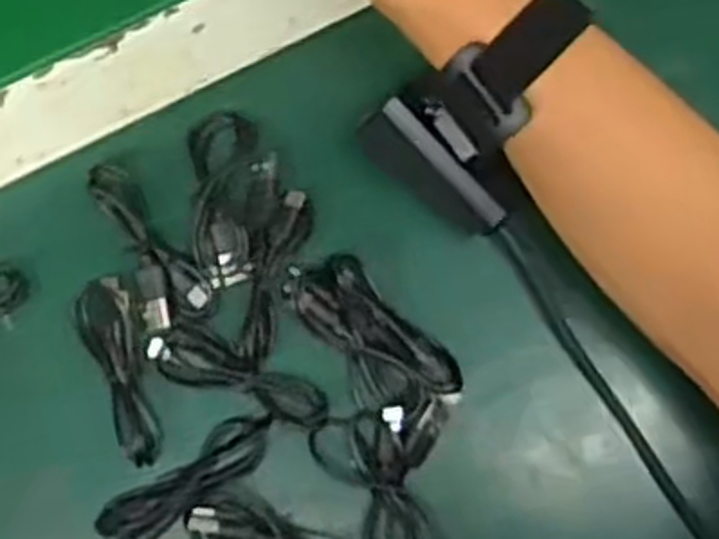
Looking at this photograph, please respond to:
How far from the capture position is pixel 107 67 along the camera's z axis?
0.49m

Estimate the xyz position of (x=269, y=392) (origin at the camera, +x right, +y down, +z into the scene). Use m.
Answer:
(-0.037, 0.050, 0.471)

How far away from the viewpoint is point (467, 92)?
0.41 meters

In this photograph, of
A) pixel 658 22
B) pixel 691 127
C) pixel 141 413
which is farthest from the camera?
pixel 658 22

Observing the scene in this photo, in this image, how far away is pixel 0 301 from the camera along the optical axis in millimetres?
466

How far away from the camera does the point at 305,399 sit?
0.47 meters

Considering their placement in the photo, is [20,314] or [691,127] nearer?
[691,127]

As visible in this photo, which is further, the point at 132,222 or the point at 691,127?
the point at 132,222

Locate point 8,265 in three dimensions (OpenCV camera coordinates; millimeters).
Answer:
(-147, -2, 476)

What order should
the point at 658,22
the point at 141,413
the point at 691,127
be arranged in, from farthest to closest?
the point at 658,22 > the point at 141,413 > the point at 691,127

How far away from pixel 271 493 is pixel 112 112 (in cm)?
17.3

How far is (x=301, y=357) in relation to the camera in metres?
0.48

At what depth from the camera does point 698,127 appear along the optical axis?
41.4 centimetres

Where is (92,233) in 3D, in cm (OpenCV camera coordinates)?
(-11.3, -1.5, 48.1)

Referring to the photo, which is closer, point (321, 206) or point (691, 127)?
point (691, 127)

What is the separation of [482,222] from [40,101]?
195 mm

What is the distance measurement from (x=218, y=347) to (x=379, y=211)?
91 millimetres

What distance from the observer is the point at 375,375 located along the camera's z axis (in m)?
0.47

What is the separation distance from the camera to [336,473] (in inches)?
18.50

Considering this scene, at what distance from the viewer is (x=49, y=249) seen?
1.577 ft

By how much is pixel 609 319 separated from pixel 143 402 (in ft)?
0.63

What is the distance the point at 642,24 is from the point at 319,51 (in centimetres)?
41.3

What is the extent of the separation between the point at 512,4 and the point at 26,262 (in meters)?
0.23
